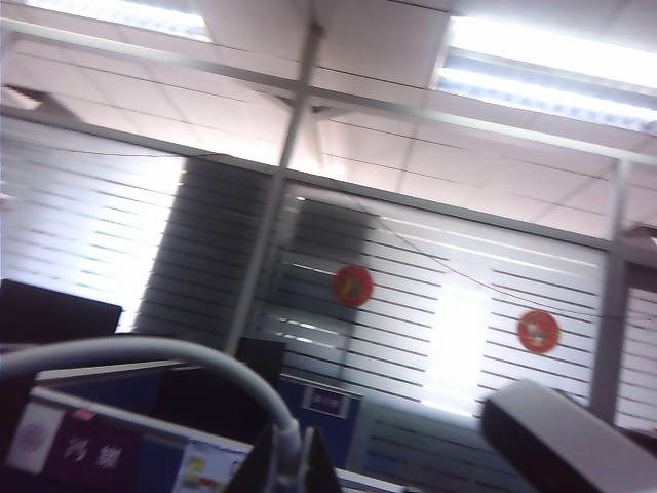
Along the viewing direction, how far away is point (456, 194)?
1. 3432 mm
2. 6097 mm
1
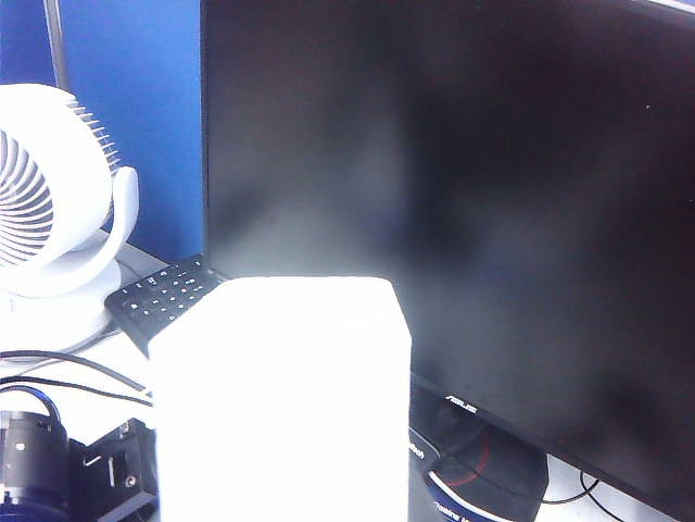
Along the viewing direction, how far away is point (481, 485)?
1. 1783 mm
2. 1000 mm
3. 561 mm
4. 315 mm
3
